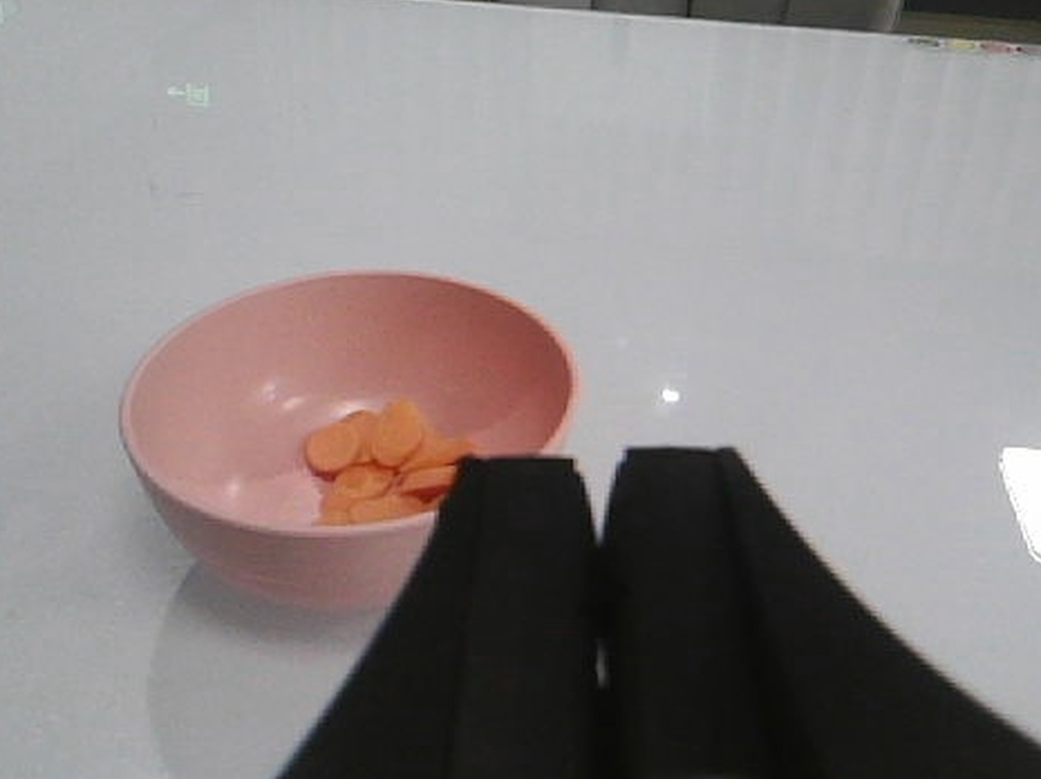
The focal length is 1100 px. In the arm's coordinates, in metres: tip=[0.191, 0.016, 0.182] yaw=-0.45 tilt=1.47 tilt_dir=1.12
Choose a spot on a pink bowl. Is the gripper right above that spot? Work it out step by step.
Pink bowl: at (379, 334)
Where the gripper would land: (601, 538)
Offset right in the image: about -0.074 m
Offset up in the image: about 0.247 m
Image right, in the arm's axes = (cos(yaw), sin(yaw)) = (cos(-0.45), sin(-0.45)) = (0.900, -0.435)
Image up, in the arm's axes = (-sin(yaw), cos(yaw)) = (0.435, 0.900)
Move = offset right * image right + offset up * image up = -0.074 * (0.900, -0.435) + 0.247 * (0.435, 0.900) = (0.041, 0.254) m
New position = tip + move = (0.191, 0.016) + (0.041, 0.254) = (0.232, 0.270) m
Distance to move = sqrt(0.041^2 + 0.254^2) = 0.257 m
Lined up (within 0.02 m)? 0.257 >= 0.02, so no
